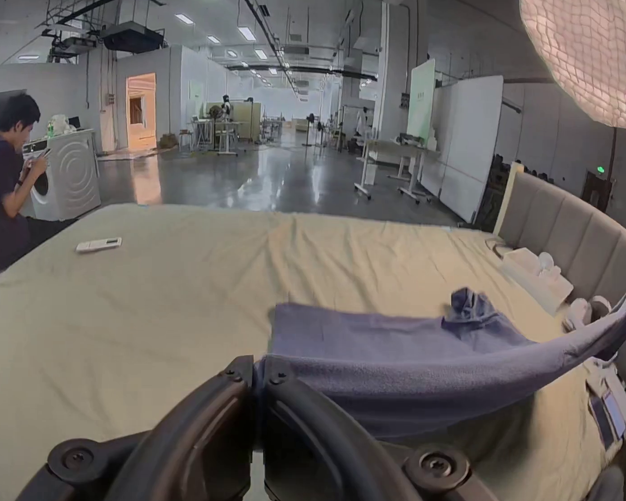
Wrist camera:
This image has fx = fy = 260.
**Question:** How far back from the lens is the spot at <103, 69> (feet)?
**Answer:** 13.4 feet

**Question:** Compute the norm of the vector from the spot at <259, 194> to the spot at <281, 141>. Answer in feet.
**Answer:** 13.0 feet

**Question:** Do you think the spot at <308, 41> or the spot at <226, 200> is closer to the camera?
**Answer:** the spot at <226, 200>

**Question:** Tell me whether the spot at <281, 141> is closer to the camera than the spot at <96, 183>. Return a boolean.
**Answer:** false

